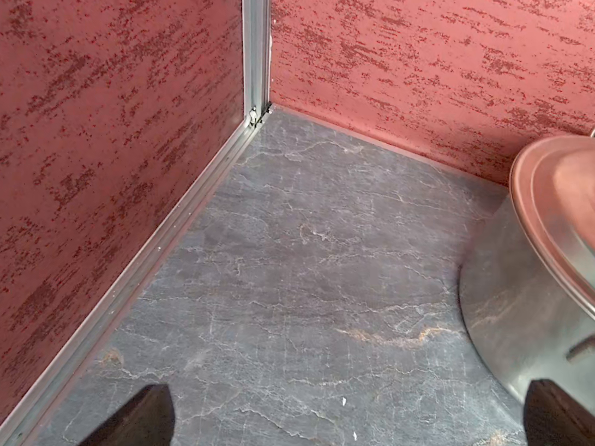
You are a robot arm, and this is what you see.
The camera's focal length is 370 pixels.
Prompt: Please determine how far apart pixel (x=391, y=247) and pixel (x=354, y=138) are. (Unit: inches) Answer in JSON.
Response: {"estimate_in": 7.9}

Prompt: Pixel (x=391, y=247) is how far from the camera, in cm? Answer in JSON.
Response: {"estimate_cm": 47.6}

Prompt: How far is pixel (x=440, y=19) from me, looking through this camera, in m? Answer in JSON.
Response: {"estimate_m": 0.452}

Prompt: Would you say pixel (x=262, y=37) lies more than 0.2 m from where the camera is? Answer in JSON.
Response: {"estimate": true}

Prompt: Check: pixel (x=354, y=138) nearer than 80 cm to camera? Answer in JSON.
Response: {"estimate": true}

